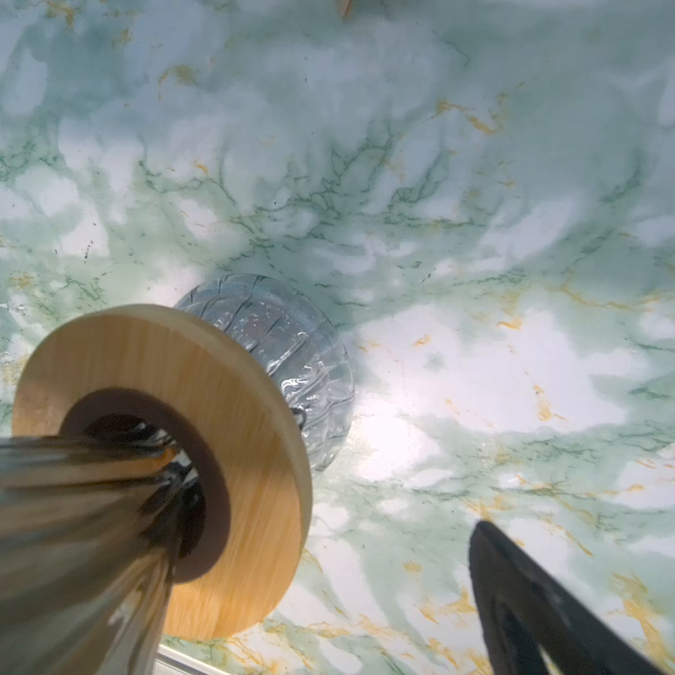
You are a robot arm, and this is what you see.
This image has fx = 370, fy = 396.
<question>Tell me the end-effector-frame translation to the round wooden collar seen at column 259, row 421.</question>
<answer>left: 0.7 cm / up: 2.6 cm / forward: 1.3 cm</answer>
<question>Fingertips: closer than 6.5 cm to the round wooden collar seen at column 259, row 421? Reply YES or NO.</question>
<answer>YES</answer>
